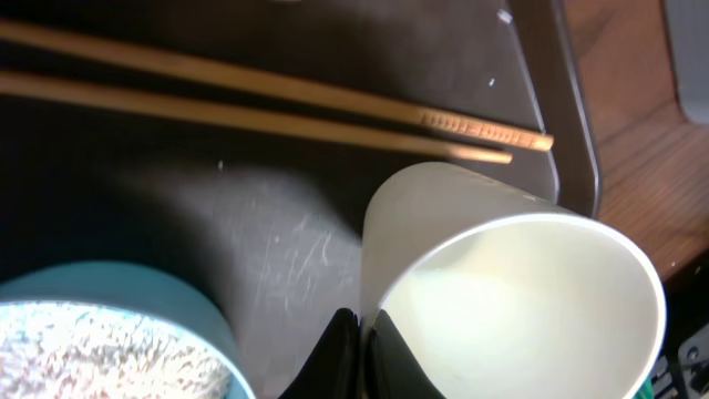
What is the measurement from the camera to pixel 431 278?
0.534ft

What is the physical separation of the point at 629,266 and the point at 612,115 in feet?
0.443

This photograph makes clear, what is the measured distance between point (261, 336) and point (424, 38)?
6.00 inches

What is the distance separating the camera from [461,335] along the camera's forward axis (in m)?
0.141

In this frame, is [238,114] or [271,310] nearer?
[238,114]

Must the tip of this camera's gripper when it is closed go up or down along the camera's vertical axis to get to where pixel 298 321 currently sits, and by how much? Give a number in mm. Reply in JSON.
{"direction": "down", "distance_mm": 25}

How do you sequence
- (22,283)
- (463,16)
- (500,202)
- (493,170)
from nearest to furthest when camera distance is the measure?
(500,202) < (22,283) < (463,16) < (493,170)

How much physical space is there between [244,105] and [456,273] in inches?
4.48

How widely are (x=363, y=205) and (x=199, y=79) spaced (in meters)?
0.083

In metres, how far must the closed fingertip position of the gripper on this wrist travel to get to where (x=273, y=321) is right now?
0.086

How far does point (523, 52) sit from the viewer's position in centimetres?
16.5

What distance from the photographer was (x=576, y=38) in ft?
0.569

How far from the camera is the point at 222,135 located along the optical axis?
0.454 ft

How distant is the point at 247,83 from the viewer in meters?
0.135

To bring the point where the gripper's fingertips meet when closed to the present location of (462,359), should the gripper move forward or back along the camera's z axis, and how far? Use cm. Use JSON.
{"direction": "forward", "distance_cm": 3.8}

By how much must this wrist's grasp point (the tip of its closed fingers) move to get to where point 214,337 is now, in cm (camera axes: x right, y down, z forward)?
(-4.8, 1.3, 2.6)

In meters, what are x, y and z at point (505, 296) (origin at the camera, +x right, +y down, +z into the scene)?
(0.059, 0.038, 0.142)

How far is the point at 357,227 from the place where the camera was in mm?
167

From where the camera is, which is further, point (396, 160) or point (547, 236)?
point (396, 160)

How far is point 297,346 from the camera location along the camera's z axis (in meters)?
0.177

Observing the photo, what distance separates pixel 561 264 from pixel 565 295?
0.011 m

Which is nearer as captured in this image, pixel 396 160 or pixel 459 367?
pixel 459 367

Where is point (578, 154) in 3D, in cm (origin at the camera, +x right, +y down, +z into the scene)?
(11.3, -2.3, 18.2)

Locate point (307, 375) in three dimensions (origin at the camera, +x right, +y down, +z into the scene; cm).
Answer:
(-0.9, 3.0, 6.1)

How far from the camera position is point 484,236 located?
15.6cm

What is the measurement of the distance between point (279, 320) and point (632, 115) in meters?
0.219

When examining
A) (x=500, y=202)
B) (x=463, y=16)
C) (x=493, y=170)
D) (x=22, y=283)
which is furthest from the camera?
(x=493, y=170)
